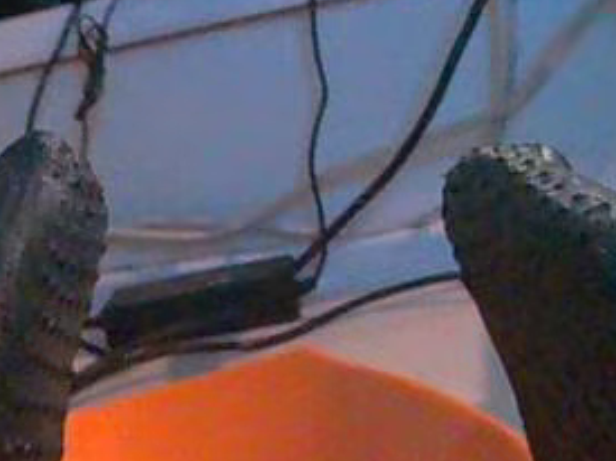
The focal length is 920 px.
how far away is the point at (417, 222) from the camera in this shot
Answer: In this image, the depth of the point at (417, 222) is roughly 61.3 centimetres.
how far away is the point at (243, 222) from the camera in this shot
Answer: In this image, the depth of the point at (243, 222) is roughly 62.5 centimetres.
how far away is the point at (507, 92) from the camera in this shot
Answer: In this image, the depth of the point at (507, 92) is roughly 58.0 centimetres.
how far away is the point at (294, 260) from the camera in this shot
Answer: In this image, the depth of the point at (294, 260) is roughly 60.9 centimetres.
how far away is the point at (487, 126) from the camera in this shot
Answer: In this image, the depth of the point at (487, 126) is roughly 58.8 centimetres.
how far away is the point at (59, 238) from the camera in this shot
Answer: In this image, the depth of the point at (59, 238) is roughly 8.8 centimetres.
